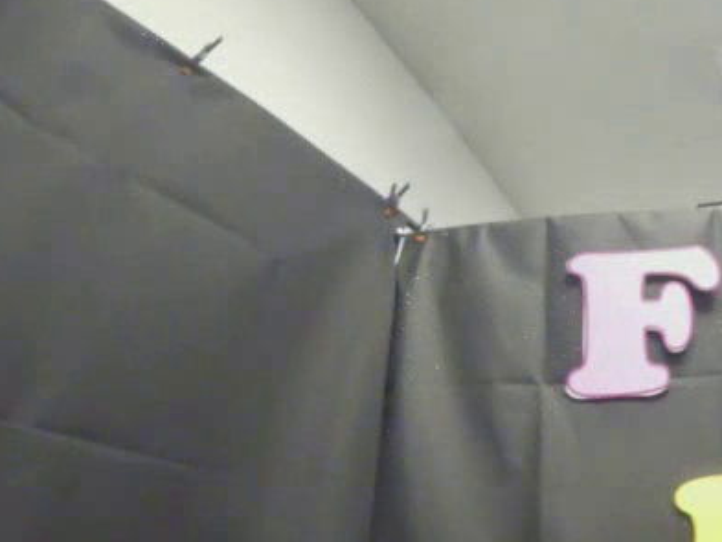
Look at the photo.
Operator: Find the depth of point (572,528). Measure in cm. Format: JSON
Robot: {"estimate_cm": 36.6}
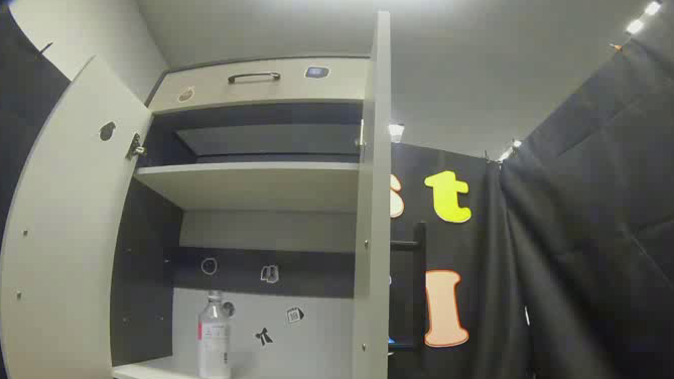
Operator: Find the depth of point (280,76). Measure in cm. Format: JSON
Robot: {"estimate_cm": 64.4}
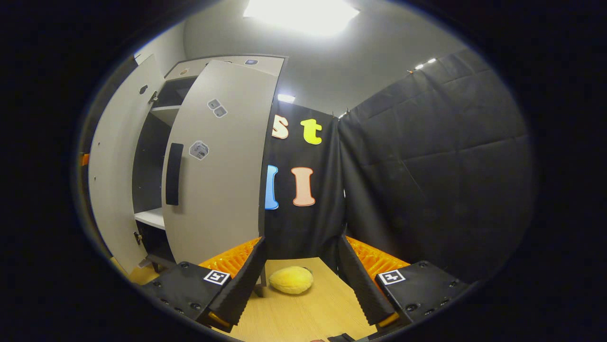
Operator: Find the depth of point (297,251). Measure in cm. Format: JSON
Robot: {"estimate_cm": 94.7}
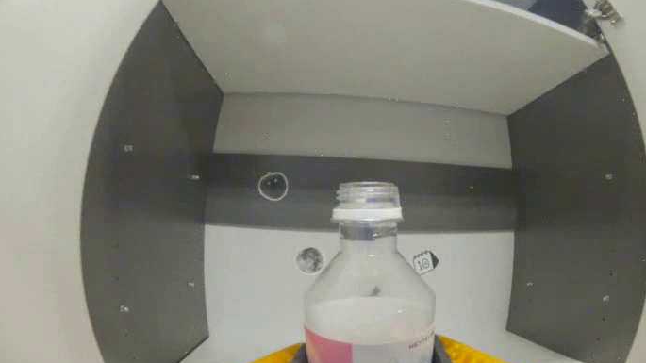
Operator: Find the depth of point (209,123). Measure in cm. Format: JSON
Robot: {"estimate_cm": 42.0}
